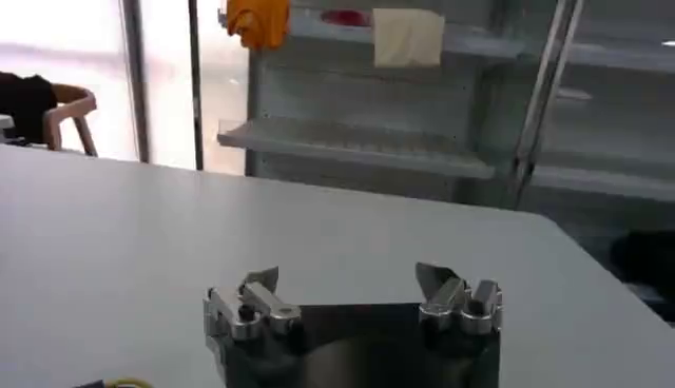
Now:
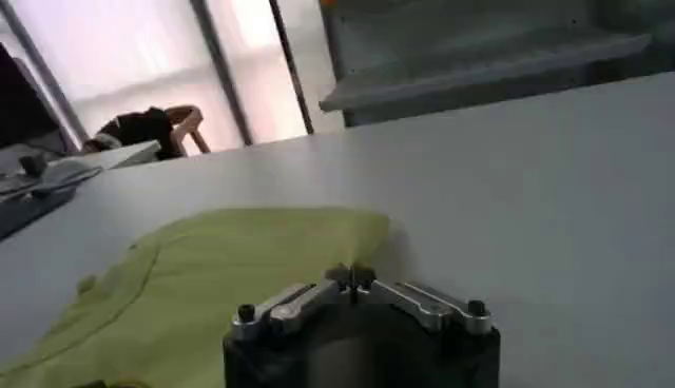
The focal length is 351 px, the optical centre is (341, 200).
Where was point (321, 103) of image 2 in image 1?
[220, 136]
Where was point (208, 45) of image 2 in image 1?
[128, 38]
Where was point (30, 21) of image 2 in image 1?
out of view
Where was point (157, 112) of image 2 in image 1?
[42, 83]
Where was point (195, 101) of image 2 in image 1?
[94, 87]
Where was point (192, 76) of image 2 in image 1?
[100, 59]
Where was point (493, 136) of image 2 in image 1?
[321, 220]
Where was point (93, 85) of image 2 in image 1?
out of view
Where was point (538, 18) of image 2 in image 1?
[430, 125]
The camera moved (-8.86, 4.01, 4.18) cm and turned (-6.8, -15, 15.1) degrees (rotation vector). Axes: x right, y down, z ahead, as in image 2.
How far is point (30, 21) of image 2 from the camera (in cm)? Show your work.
In image 1: out of view, so can't triangulate
Depth ≈ 200.2 cm
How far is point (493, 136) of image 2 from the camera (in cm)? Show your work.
In image 1: (321, 220)
Lens distortion: small
Corrected for the turn = (321, 220) rotated by (6.8, 15, -15.1) degrees = (413, 171)
Shift in x = 413 - 493 = -80 px
Pixels from centre = 413 - 341 = 72 px
Depth = (focal length × move right - pixels from centre × move ahead) / shift = (351 × (-8.86) - 72 × 4.18) / (-80) = (-3109.86 - 300.96) / (-80) = -3410.82 / (-80) = 42.6 cm
